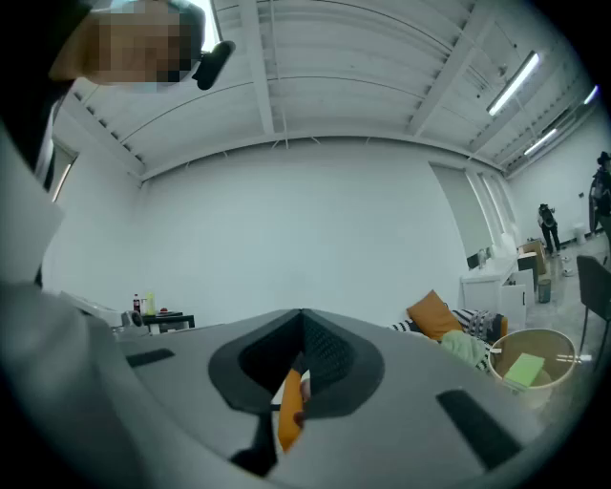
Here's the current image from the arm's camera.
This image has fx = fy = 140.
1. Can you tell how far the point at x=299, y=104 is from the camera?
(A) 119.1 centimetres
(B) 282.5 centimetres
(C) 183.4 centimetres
A
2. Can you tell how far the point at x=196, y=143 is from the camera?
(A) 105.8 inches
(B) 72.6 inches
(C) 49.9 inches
C
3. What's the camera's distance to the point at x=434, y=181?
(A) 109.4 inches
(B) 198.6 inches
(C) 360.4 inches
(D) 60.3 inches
D
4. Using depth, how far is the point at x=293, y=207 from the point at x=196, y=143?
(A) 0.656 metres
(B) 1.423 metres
B
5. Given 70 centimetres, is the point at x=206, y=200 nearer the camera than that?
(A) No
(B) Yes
A
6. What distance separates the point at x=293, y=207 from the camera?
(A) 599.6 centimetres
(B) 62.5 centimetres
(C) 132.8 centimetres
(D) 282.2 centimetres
C
